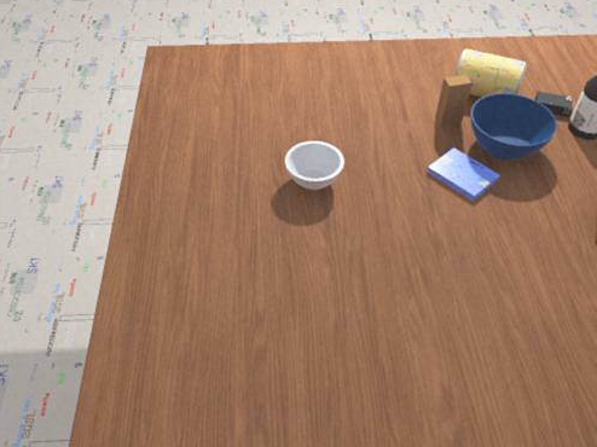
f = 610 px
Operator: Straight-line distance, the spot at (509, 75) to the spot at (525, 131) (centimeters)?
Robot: Approximately 10 cm.
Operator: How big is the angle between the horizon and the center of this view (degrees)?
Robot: Approximately 48°.
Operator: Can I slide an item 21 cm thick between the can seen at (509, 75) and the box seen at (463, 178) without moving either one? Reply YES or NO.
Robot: NO.
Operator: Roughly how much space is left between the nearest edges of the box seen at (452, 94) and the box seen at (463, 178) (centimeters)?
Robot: Approximately 7 cm.
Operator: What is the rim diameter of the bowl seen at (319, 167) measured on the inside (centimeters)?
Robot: Approximately 8 cm.
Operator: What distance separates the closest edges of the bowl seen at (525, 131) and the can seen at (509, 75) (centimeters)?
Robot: Approximately 3 cm.
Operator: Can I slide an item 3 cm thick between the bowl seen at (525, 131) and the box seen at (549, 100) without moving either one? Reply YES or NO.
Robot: YES.
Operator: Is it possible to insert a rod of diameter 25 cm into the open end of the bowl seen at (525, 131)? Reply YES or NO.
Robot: NO.
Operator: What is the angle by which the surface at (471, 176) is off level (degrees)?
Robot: Approximately 0°.
